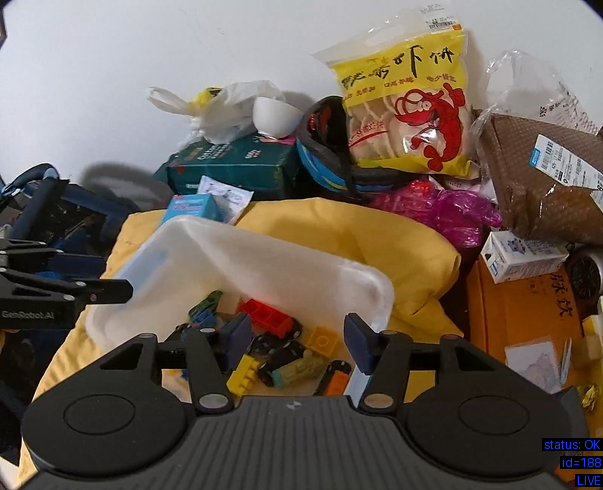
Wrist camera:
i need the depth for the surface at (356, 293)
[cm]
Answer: 26 centimeters.
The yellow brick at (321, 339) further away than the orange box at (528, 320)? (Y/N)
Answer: Y.
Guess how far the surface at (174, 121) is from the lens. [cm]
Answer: 65 centimeters.
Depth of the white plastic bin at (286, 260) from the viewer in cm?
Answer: 28 centimeters.
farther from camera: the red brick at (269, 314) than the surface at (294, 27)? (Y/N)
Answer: N.
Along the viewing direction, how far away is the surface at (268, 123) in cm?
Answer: 48 centimeters.
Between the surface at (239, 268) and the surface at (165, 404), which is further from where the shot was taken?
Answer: The surface at (239, 268).
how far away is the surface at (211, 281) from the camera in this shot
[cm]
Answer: 37 centimeters.
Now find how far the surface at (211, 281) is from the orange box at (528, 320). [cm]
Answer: 40 centimeters.
